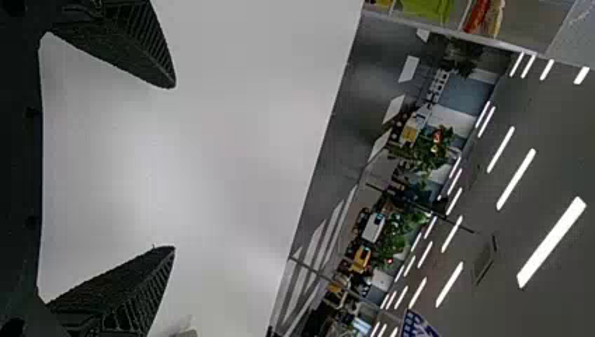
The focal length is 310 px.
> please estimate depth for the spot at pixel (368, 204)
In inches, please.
335.6 inches.
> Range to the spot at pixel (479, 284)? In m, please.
Around 4.828 meters.
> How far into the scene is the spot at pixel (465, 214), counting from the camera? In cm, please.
I'd estimate 745.5 centimeters.
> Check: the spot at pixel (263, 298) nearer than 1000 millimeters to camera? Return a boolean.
true
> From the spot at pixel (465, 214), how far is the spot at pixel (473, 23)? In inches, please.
Estimated: 291.3 inches.
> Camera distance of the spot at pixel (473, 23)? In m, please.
Depth: 1.143 meters.
